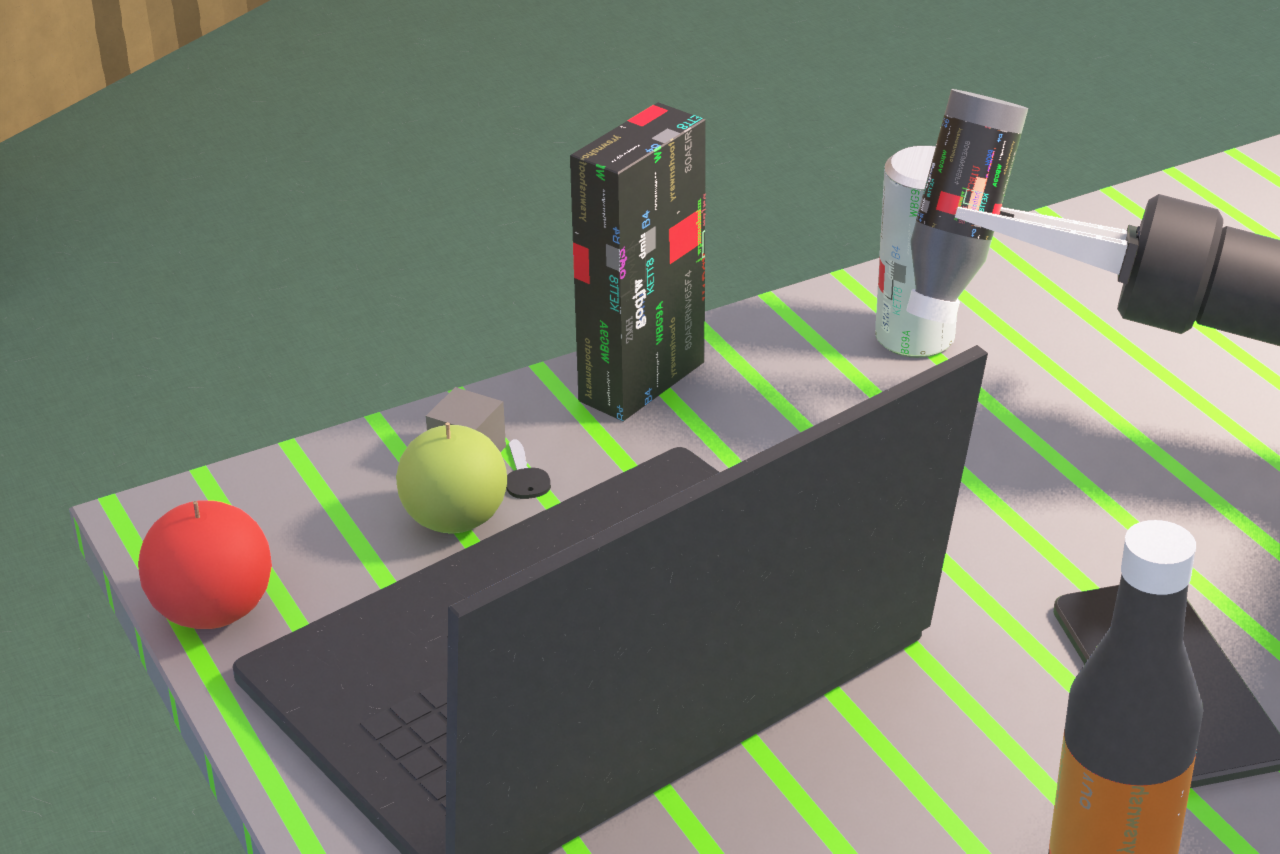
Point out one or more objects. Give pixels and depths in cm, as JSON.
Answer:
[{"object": "bottle", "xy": [1133, 711], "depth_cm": 101.0}, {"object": "box", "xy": [639, 258], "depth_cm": 140.2}]

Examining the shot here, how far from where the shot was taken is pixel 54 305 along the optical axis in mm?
3342

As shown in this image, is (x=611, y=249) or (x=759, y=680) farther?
(x=611, y=249)

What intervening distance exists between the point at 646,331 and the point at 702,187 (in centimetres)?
9.7

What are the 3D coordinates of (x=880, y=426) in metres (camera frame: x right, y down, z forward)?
(0.118, 0.000, 1.123)

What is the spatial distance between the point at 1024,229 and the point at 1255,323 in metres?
0.145

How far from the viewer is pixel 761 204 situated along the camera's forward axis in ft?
11.657

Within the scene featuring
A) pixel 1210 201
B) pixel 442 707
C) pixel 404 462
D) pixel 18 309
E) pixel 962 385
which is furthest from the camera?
pixel 18 309

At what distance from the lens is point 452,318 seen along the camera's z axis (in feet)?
10.828

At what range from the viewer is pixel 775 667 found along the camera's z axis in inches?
46.97

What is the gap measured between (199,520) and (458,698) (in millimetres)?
303

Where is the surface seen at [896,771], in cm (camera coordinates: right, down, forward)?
(13.4, 18.1, 119.9)

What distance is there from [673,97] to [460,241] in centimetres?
56.5

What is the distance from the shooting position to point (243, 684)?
1.250 m

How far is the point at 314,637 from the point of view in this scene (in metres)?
1.273

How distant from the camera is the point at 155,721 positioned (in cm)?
262.1

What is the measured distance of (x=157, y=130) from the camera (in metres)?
3.773

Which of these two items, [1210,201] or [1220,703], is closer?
[1220,703]
